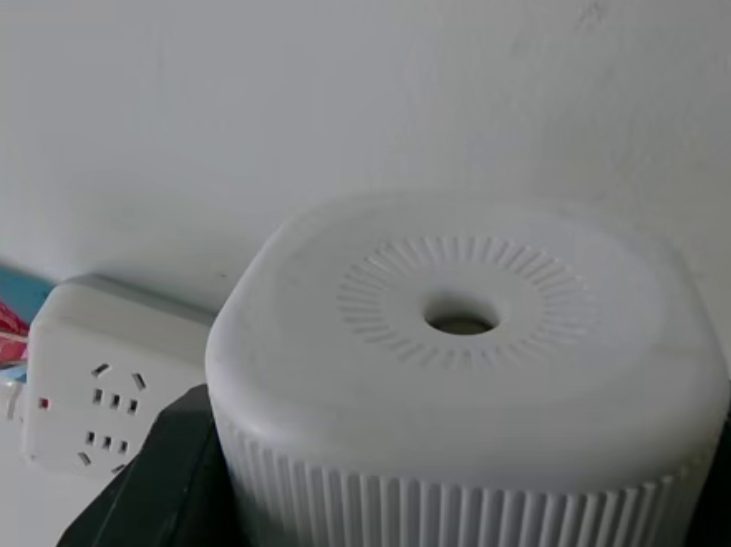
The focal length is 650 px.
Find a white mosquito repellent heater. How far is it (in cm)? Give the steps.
Position in the image: (468, 392)
Edges: (212, 405), (703, 478)
Apparent span = √((703 − 212)² + (478 − 405)²) = 496 px
Actual span ≈ 5.1 cm
Distance from the camera = focal length × actual span ÷ apparent span = 650 × 5.1 ÷ 496 = 6.7 cm
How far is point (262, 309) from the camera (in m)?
0.07
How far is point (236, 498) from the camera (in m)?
0.07
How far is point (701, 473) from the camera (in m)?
0.07
